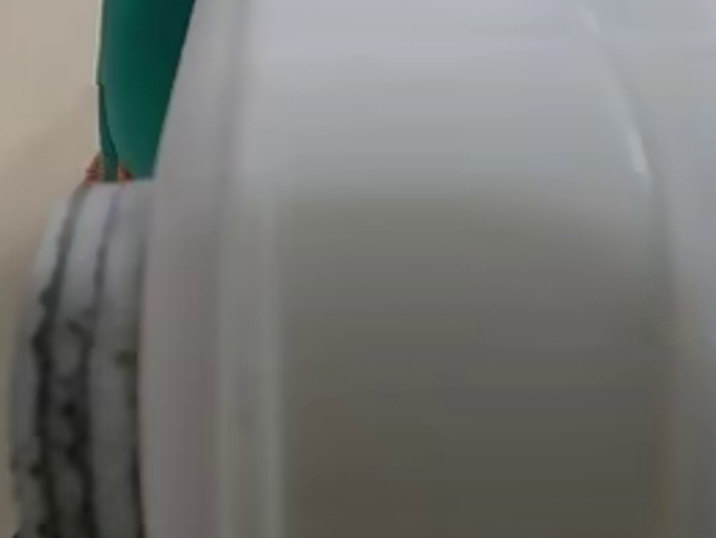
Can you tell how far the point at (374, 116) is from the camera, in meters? 0.060m
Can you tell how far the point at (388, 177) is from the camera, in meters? 0.058m
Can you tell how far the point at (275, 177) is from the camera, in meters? 0.057m
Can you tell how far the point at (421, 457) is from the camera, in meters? 0.054m
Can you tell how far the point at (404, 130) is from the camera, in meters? 0.060m
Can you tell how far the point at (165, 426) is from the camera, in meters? 0.055m
